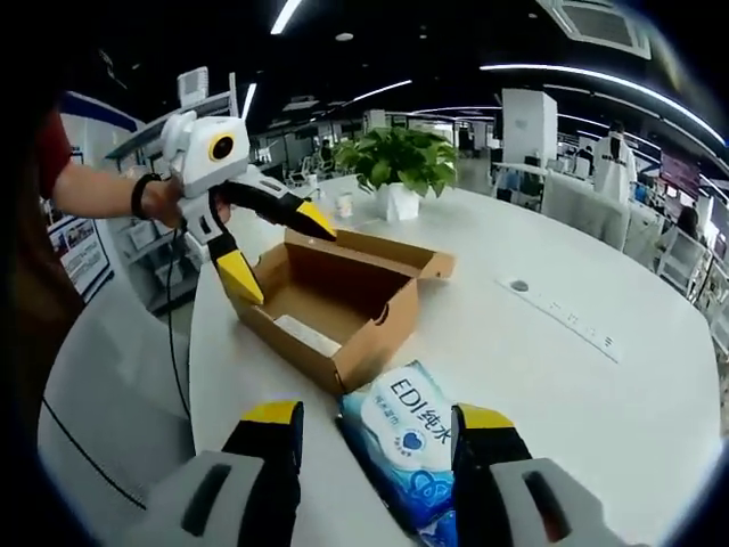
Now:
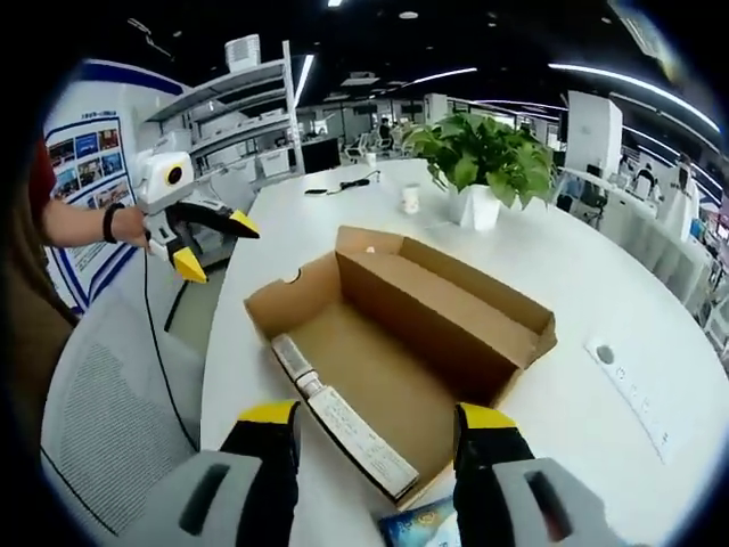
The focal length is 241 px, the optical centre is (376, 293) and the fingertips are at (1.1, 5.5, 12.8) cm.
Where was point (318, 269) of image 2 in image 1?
[273, 256]
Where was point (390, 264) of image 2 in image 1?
[325, 247]
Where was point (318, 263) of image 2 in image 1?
[273, 251]
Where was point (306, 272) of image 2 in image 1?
[265, 259]
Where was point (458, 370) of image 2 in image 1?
[376, 300]
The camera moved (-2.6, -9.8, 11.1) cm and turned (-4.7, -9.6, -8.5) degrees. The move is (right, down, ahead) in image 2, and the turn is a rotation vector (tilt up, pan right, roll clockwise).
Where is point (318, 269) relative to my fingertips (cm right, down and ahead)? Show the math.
Match in image 1: (273, 256)
Lens distortion: too large to triangulate
Depth by eye ≈ 33.8 cm
Right of the camera ≈ -8.3 cm
Down from the camera ≈ -3.5 cm
From the fingertips = (right, down, depth) - fingertips = (-8.3, -3.5, 33.8) - (1.1, 5.5, 12.8) = (-9.4, -9.0, 21.0) cm
Between the fingers? no
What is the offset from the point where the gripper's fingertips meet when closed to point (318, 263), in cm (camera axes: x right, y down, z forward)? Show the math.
Match in image 1: (273, 251)
Lens distortion: too large to triangulate
Depth by eye ≈ 33.5 cm
Right of the camera ≈ -8.2 cm
Down from the camera ≈ -4.3 cm
From the fingertips = (right, down, depth) - fingertips = (-8.2, -4.3, 33.5) - (1.1, 5.5, 12.8) = (-9.3, -9.8, 20.7) cm
Between the fingers? no
